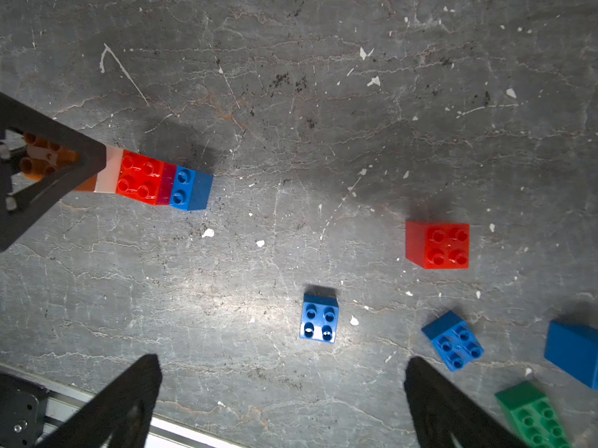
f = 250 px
Query: Which way and how far, horizontally and vertically, to line the fingers up with the green brick seen at <524, 403> (inches)?
Result: 7.9 inches to the right; 5.3 inches down
Query: what's the forward distance to the green brick seen at <524, 403> from the fingertips along the gripper's pointing direction
In inches, please.
Result: 2.6 inches
